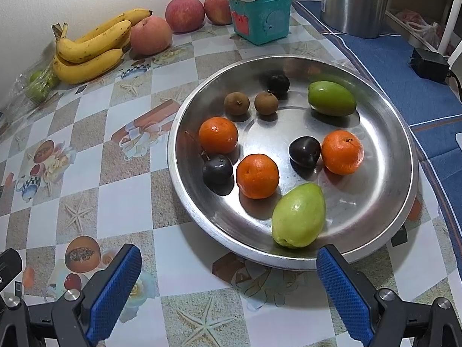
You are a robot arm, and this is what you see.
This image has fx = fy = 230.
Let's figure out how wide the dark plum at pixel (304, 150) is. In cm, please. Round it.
Roughly 3 cm
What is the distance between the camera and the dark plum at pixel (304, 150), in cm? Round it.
Roughly 19 cm
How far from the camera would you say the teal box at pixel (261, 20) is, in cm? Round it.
Roughly 26 cm
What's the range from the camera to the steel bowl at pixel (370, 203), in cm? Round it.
Roughly 18 cm
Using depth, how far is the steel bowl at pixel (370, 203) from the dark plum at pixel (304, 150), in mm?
Roughly 77 mm
